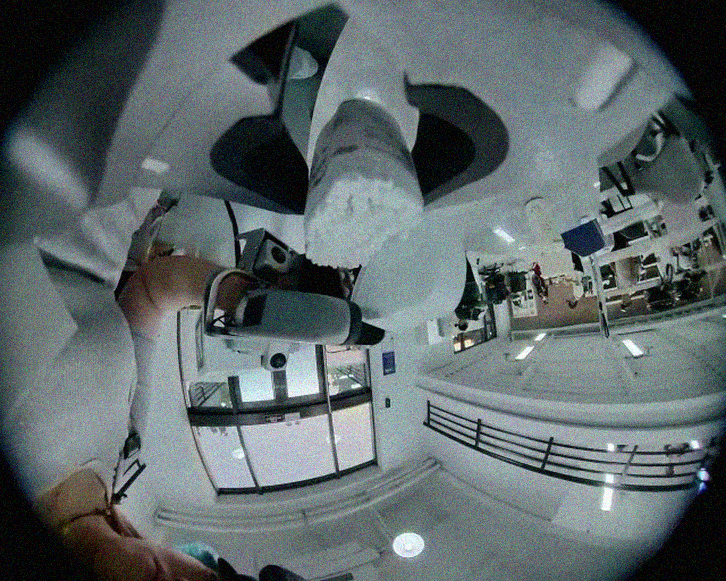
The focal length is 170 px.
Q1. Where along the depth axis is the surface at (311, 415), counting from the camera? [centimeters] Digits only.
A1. 275

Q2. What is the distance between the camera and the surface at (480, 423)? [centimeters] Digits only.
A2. 222

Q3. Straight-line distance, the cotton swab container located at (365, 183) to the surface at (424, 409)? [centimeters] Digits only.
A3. 466

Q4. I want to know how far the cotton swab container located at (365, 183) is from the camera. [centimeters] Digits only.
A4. 7

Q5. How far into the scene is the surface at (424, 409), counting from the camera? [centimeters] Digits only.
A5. 350

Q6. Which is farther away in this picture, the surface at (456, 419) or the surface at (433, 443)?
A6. surface at (433, 443)

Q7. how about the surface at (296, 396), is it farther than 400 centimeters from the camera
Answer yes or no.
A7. no

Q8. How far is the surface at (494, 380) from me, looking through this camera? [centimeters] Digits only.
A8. 285

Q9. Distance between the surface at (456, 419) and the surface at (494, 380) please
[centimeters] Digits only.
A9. 113

